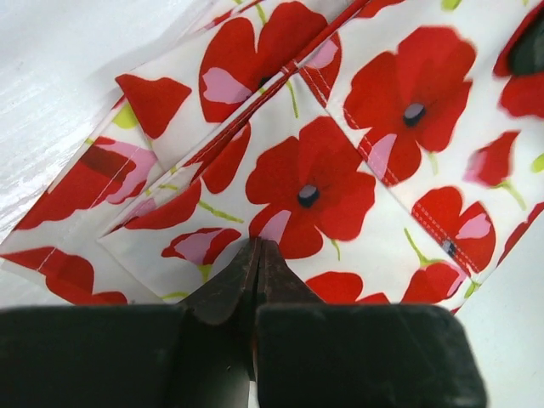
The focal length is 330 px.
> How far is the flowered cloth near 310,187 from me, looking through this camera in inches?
about 5.7 inches
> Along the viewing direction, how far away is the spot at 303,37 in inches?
about 5.0 inches
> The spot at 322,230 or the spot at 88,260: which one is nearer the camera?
the spot at 88,260
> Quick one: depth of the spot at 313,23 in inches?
about 4.9 inches
